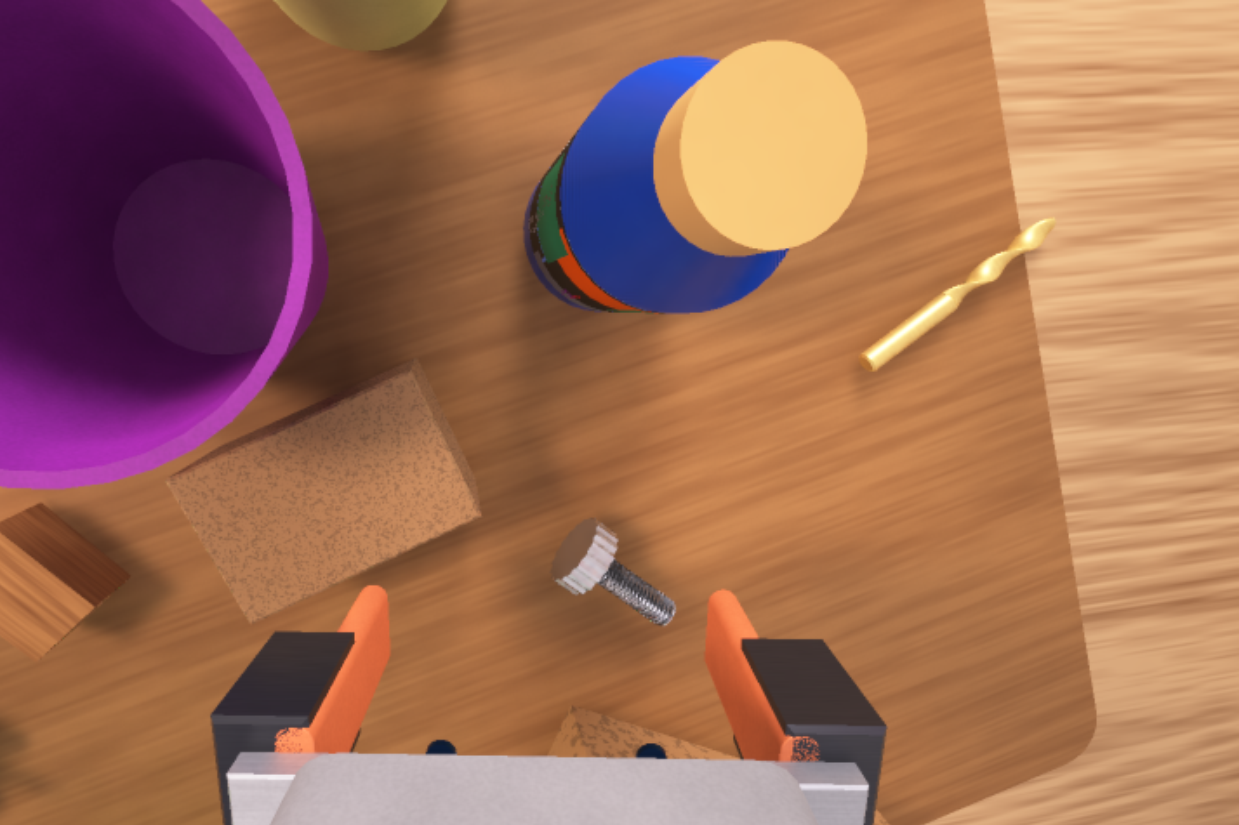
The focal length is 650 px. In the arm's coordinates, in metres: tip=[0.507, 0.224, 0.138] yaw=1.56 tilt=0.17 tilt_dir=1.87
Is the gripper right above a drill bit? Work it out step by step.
Drill bit: at (951, 299)
Going straight down, the gripper lands at: (520, 543)
Error right in the image ≈ 0.147 m
Error up in the image ≈ 0.083 m
Image right, in the arm's axes = (cos(yaw), sin(yaw)) = (cos(1.56), sin(1.56)) = (0.011, 1.000)
Image up, in the arm's axes = (-sin(yaw), cos(yaw)) = (-1.000, 0.011)
Move = error right × image right + error up × image up = 0.147 × (0.011, 1.000) + 0.083 × (-1.000, 0.011) = (-0.081, 0.148) m
New position = tip + move = (0.507, 0.224) + (-0.081, 0.148) = (0.426, 0.372) m
Distance to move = √((-0.081)² + 0.148²) = 0.169 m
Lined up (within 0.02 m)? 0.169 ≥ 0.02, so no
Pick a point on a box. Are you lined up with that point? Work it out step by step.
Box: at (329, 490)
Going straight down, the gripper lands at: (520, 543)
Error right in the image ≈ -0.053 m
Error up in the image ≈ 0.032 m
Image right, in the arm's axes = (cos(yaw), sin(yaw)) = (cos(1.56), sin(1.56)) = (0.011, 1.000)
Image up, in the arm's axes = (-sin(yaw), cos(yaw)) = (-1.000, 0.011)
Move = error right × image right + error up × image up = -0.053 × (0.011, 1.000) + 0.032 × (-1.000, 0.011) = (-0.033, -0.053) m
New position = tip + move = (0.507, 0.224) + (-0.033, -0.053) = (0.474, 0.171) m
Distance to move = √((-0.033)² + (-0.053)²) = 0.062 m
Lined up (within 0.02 m)? 0.062 ≥ 0.02, so no
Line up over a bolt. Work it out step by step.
Bolt: at (595, 563)
Going straight down, the gripper lands at: (520, 543)
Error right in the image ≈ 0.021 m
Error up in the image ≈ 0.001 m
Image right, in the arm's axes = (cos(yaw), sin(yaw)) = (cos(1.56), sin(1.56)) = (0.011, 1.000)
Image up, in the arm's axes = (-sin(yaw), cos(yaw)) = (-1.000, 0.011)
Move = error right × image right + error up × image up = 0.021 × (0.011, 1.000) + 0.001 × (-1.000, 0.011) = (-0.001, 0.021) m
New position = tip + move = (0.507, 0.224) + (-0.001, 0.021) = (0.506, 0.245) m
Distance to move = √((-0.001)² + 0.021²) = 0.021 m
Lined up before moving (within 0.02 m)? 0.021 ≥ 0.02, so no
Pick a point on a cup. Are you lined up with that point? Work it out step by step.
Cup: at (46, 233)
Going straight down, the gripper lands at: (520, 543)
Error right in the image ≈ -0.120 m
Error up in the image ≈ 0.097 m
Image right, in the arm's axes = (cos(yaw), sin(yaw)) = (cos(1.56), sin(1.56)) = (0.011, 1.000)
Image up, in the arm's axes = (-sin(yaw), cos(yaw)) = (-1.000, 0.011)
Move = error right × image right + error up × image up = -0.120 × (0.011, 1.000) + 0.097 × (-1.000, 0.011) = (-0.098, -0.119) m
New position = tip + move = (0.507, 0.224) + (-0.098, -0.119) = (0.409, 0.105) m
Distance to move = √((-0.098)² + (-0.119)²) = 0.154 m
Lined up (within 0.02 m)? 0.154 ≥ 0.02, so no
